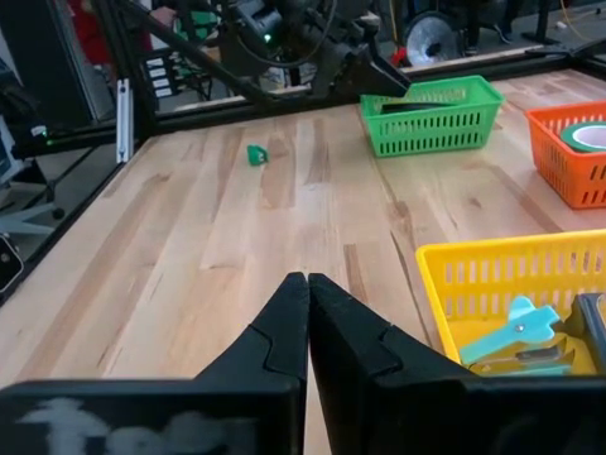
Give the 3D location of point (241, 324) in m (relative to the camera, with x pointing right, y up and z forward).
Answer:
(-0.046, -0.071, 0.302)

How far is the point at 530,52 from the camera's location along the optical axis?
73.2 cm

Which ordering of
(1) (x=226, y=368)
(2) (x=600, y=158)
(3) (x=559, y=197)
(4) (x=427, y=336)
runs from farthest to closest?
(3) (x=559, y=197) → (2) (x=600, y=158) → (4) (x=427, y=336) → (1) (x=226, y=368)

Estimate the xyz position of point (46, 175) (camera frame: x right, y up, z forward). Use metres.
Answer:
(-1.762, 0.359, 2.687)

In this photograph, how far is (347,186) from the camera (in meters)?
0.458

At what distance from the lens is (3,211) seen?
2.430 meters

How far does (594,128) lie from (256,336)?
1.335 feet

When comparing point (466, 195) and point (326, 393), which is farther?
point (466, 195)

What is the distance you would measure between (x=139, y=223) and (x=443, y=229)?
0.323 meters

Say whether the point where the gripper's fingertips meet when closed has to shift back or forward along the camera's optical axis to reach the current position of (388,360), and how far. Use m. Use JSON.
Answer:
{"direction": "back", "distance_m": 0.046}

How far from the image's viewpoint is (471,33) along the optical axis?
11.457 ft

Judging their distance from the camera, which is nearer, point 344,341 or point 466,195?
point 344,341

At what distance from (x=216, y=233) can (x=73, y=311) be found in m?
0.148

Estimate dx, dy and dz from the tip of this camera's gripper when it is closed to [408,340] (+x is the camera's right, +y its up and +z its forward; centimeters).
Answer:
(1.5, -0.1, -3.9)

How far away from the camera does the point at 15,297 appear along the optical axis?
36.9 centimetres

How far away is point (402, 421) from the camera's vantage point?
52 mm

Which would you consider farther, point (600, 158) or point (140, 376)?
point (600, 158)

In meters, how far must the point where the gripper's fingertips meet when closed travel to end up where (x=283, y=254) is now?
0.260

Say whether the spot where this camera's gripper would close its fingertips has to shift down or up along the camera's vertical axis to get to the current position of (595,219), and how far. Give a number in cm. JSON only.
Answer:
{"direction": "up", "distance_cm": 2.5}

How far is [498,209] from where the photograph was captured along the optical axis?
38.0 cm

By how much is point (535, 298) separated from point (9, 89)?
2.697 feet

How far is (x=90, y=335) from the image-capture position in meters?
0.312

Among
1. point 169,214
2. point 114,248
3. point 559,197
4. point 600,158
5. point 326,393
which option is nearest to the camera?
point 326,393

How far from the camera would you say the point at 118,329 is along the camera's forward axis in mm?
315

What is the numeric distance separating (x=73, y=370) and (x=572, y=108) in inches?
19.25

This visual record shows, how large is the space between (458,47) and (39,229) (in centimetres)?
322.7

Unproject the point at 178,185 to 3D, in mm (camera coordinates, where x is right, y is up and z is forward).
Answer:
(-164, 56, 532)
